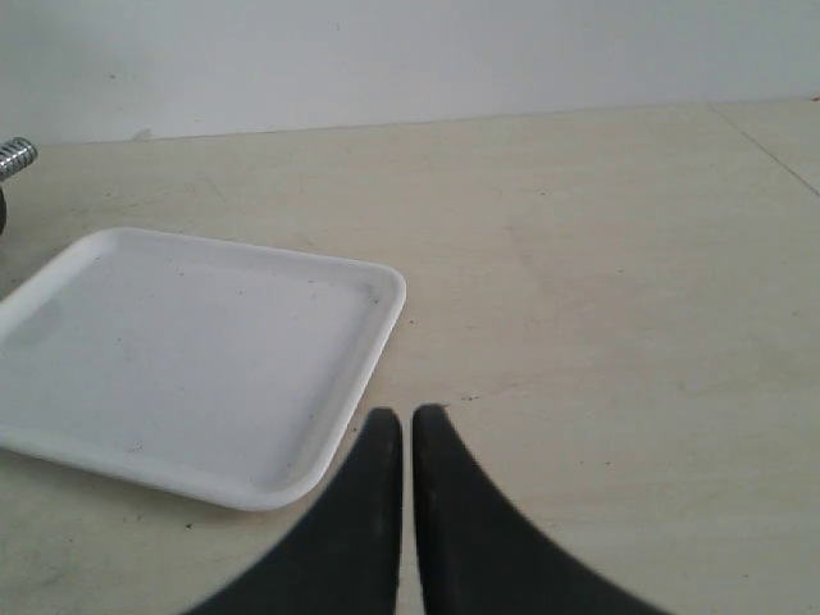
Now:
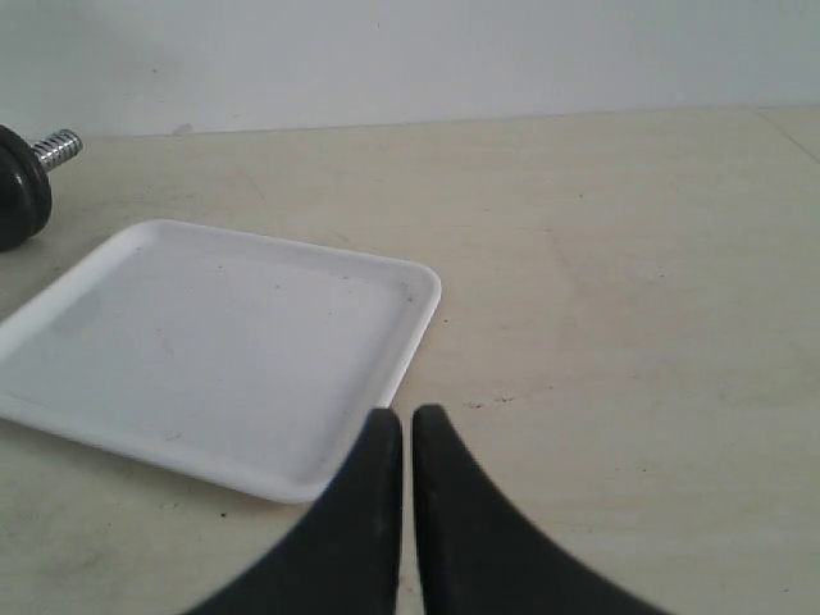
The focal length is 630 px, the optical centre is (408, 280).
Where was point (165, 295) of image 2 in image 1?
[126, 304]
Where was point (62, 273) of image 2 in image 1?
[18, 285]
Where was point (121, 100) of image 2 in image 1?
[77, 106]
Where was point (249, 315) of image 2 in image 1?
[212, 322]
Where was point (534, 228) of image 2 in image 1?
[498, 227]
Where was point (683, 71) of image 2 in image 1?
[640, 69]
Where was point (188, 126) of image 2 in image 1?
[148, 131]
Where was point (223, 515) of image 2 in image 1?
[188, 526]
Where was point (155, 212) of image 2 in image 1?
[115, 219]
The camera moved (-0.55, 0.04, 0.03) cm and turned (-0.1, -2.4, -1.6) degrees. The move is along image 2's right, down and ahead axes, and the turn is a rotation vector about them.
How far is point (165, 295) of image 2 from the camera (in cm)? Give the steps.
Same point in image 1: (126, 304)
Lens distortion: small
Without the rotation = (126, 304) rotated by (0.1, 2.4, 1.6) degrees = (157, 295)
Parallax in x = 157 - 165 = -8 px, too small to triangulate
Depth ≈ 43.9 cm
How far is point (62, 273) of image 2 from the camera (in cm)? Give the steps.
Same point in image 1: (18, 285)
Lens distortion: small
Without the rotation = (18, 285) rotated by (0.1, 2.4, 1.6) degrees = (54, 274)
Parallax in x = 54 - 62 = -8 px, too small to triangulate
Depth ≈ 46.6 cm
